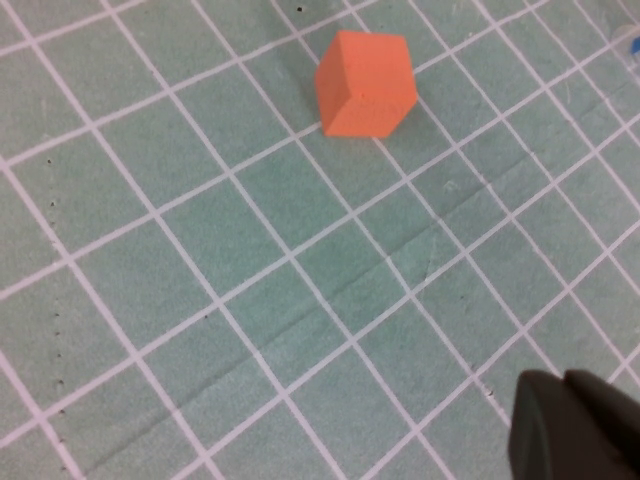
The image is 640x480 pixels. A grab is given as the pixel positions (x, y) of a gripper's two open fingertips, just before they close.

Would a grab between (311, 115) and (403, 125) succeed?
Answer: Yes

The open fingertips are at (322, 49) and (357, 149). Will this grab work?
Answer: Yes

